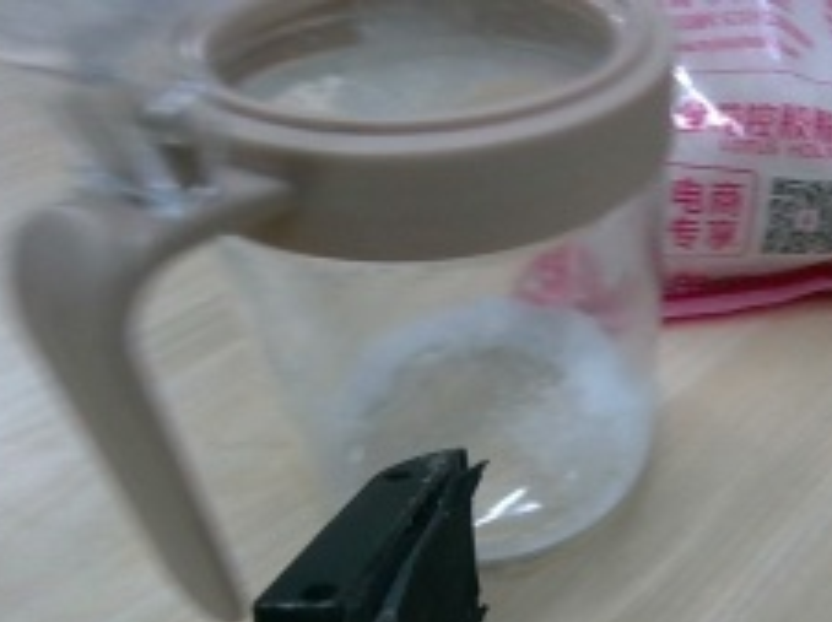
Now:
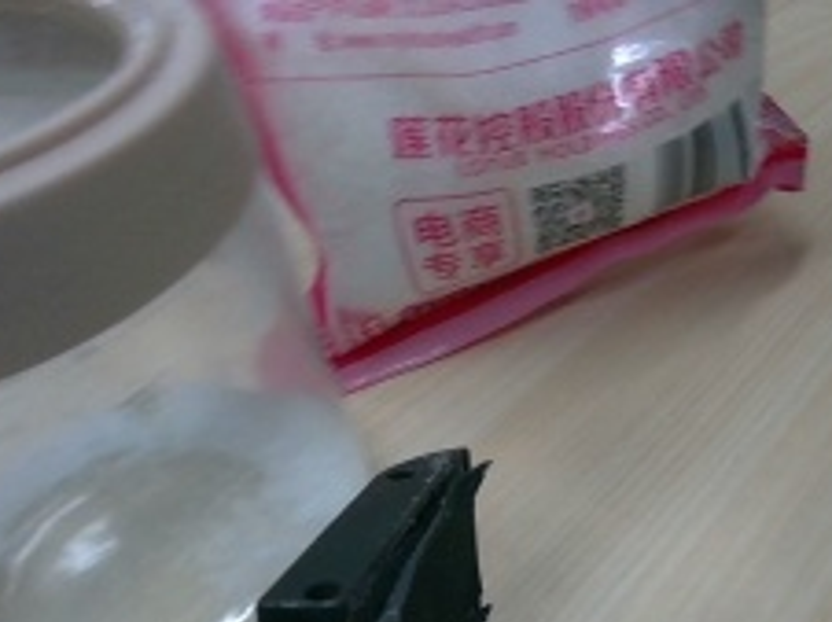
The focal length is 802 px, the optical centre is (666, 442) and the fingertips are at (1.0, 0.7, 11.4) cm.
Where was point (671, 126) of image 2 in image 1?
out of view
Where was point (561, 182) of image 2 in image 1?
[800, 181]
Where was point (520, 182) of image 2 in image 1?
[767, 169]
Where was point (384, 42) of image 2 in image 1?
[700, 47]
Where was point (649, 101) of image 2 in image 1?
out of view
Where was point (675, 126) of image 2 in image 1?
out of view
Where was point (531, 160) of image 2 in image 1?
[781, 151]
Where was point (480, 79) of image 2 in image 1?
[762, 77]
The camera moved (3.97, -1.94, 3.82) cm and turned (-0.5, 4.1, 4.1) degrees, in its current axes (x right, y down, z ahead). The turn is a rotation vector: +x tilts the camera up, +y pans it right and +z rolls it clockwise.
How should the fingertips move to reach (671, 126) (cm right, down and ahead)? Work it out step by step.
In image 1: out of view, so can't triangulate
Depth ≈ 18.1 cm
Right of the camera = (x - centre x) × depth / focal length = (671 - 666) × 18.1 / 802 = 0.1 cm
Down from the camera = (y - centre y) × depth / focal length = (126 - 442) × 18.1 / 802 = -7.1 cm
From the fingertips = (right, down, depth) - fingertips = (0.1, -7.1, 18.1) - (1.0, 0.7, 11.4) = (-0.9, -7.8, 6.7) cm
Would closing now pinch that exact spot? no
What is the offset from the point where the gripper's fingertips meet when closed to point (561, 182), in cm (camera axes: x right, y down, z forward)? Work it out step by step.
In image 1: (800, 181)
Lens distortion: small
Corrected for the turn = (800, 181) rotated by (0.5, -4.1, -4.1) degrees = (723, 169)
Shift in x = 723 - 561 = 162 px
Pixels from centre = 723 - 666 = 57 px
Depth = (focal length × move right - pixels from centre × move ahead) / shift = (802 × 3.97 - 57 × 3.82) / 162 = (3183.94 - 217.74) / 162 = 2966.2 / 162 = 18.3 cm
Right of the camera = (x - centre x) × depth / focal length = (561 - 666) × 18.3 / 802 = -2.4 cm
Down from the camera = (y - centre y) × depth / focal length = (182 - 442) × 18.3 / 802 = -5.9 cm
From the fingertips = (right, down, depth) - fingertips = (-2.4, -5.9, 18.3) - (1.0, 0.7, 11.4) = (-3.4, -6.6, 6.9) cm
Would closing now pinch that exact spot? no
